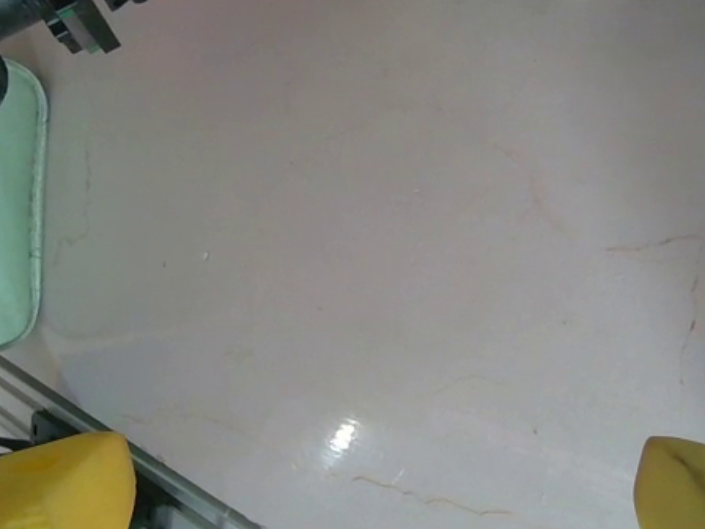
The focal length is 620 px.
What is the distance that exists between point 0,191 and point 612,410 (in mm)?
501

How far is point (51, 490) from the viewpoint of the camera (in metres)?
0.08

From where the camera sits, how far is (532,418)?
282mm

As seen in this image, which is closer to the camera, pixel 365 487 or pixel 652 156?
pixel 652 156

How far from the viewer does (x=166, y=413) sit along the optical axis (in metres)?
0.46

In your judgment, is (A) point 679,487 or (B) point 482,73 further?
(B) point 482,73

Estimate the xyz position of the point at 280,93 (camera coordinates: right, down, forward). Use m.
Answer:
(-0.043, -0.103, 0.370)

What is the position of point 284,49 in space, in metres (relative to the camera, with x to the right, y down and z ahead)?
(-0.041, -0.128, 0.366)

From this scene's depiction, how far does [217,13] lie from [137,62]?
0.10 metres

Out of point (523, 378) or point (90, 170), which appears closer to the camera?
point (523, 378)

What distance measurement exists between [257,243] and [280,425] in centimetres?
11.4

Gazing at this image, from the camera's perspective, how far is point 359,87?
1.092 feet

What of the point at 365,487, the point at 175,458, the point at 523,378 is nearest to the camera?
the point at 523,378

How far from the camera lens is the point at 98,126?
0.50 metres

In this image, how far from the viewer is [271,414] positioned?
392 mm

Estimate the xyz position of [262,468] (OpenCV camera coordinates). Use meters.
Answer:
(-0.057, 0.130, 0.401)

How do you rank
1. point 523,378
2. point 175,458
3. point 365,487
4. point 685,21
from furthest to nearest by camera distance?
1. point 175,458
2. point 365,487
3. point 523,378
4. point 685,21

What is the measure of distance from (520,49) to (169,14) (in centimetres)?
27.3

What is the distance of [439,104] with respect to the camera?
0.990 feet

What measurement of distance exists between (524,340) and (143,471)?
342 mm

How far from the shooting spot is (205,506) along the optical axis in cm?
44.3

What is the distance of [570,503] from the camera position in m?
0.27

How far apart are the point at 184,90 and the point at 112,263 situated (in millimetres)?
157
